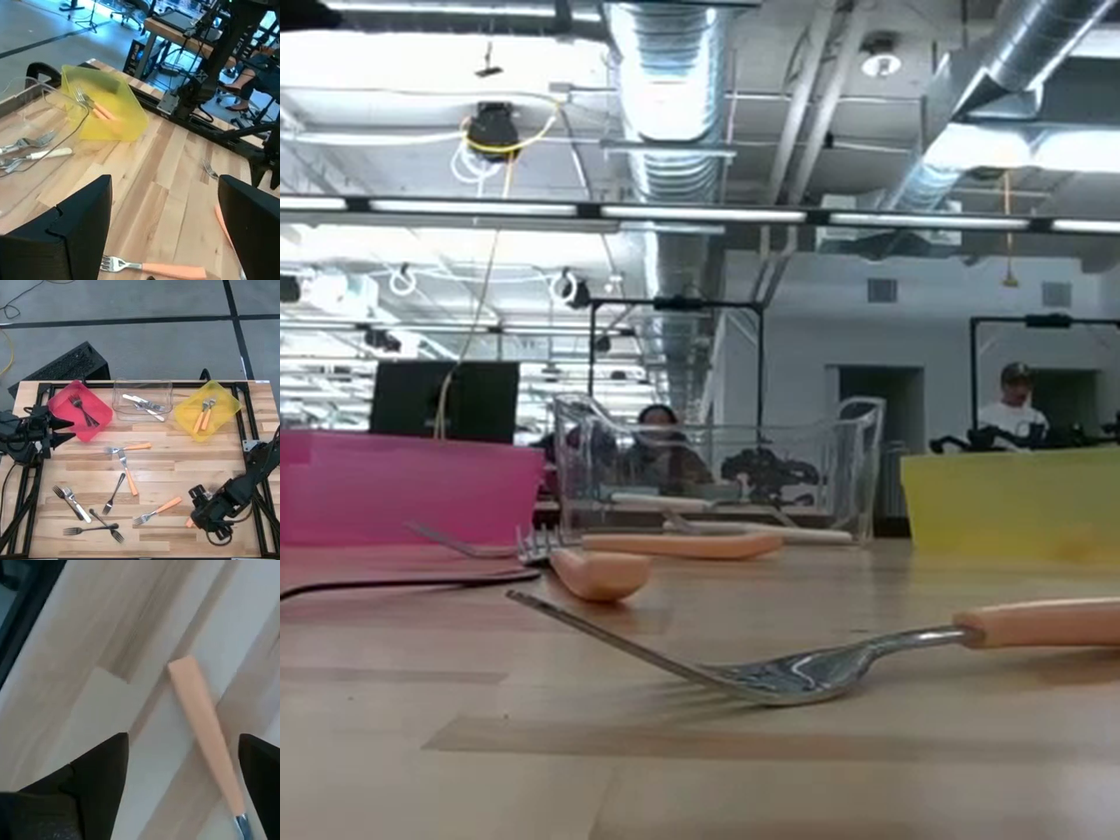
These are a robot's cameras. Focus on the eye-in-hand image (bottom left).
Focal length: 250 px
The orange fork handle @ [203, 731] measures 1.8 cm across.
Lengthwise, the orange fork handle @ [203, 731] comes in at around 11.4 cm.
The orange fork handle @ [203, 731] is at a depth of 16.9 cm.
